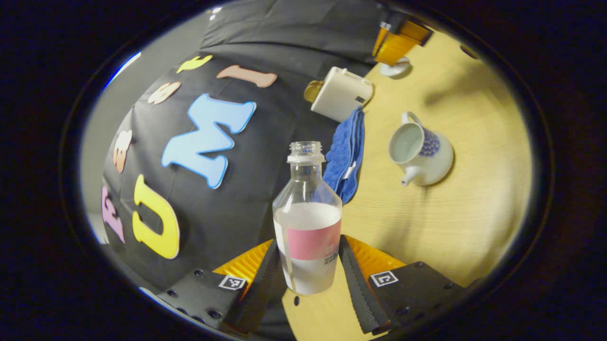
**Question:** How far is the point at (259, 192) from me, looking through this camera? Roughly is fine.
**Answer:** 48 cm.

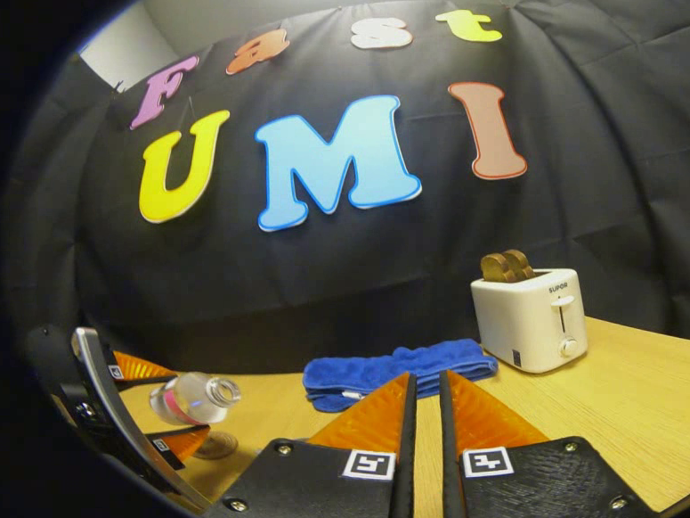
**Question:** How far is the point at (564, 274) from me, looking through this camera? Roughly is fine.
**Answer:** 33 cm.

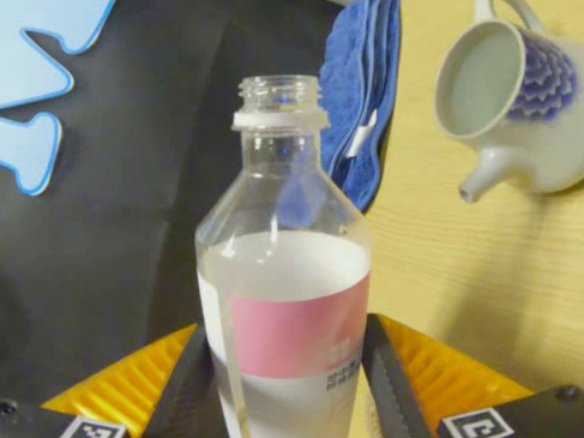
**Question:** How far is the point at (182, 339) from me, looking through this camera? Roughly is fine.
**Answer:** 13 cm.

